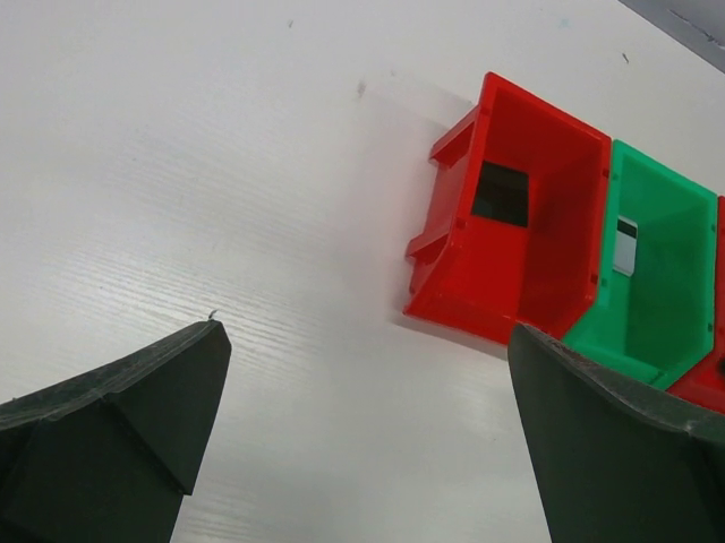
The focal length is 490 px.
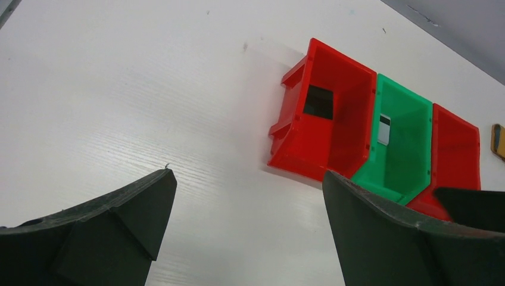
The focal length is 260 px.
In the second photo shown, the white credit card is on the right.
